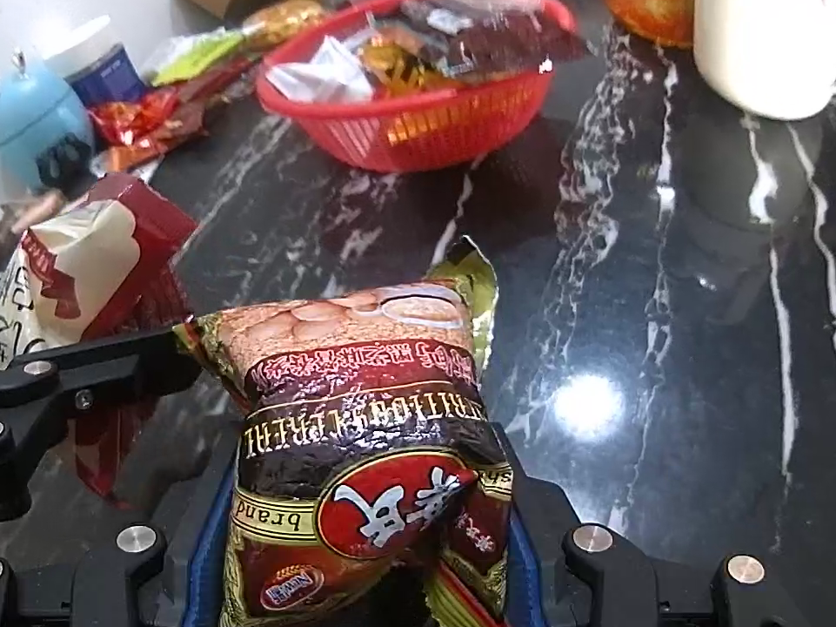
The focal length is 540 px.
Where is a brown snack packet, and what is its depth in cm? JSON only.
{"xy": [368, 455], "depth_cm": 8.4}
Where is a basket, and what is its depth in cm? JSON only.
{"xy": [445, 125], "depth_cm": 23.2}
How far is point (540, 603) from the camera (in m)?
0.065
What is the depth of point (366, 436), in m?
0.086
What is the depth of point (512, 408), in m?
0.175
